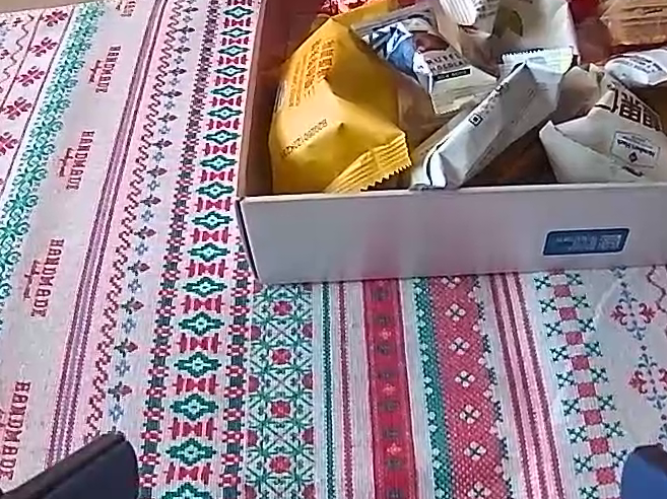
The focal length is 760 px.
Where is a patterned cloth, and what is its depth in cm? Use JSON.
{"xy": [0, 268], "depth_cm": 29.4}
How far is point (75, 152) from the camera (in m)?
0.341
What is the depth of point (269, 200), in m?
0.256
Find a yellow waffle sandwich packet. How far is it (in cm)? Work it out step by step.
Location: (333, 130)
Opposite edges: (273, 114), (397, 97)
Apparent span = √((397 − 273)² + (114 − 97)²) = 125 px
True span ≈ 4.9 cm
Distance = focal length × true span / apparent span = 760 × 4.9 / 125 = 29.8 cm
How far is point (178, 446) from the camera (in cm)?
24.8
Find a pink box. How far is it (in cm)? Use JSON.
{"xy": [542, 226], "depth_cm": 26.8}
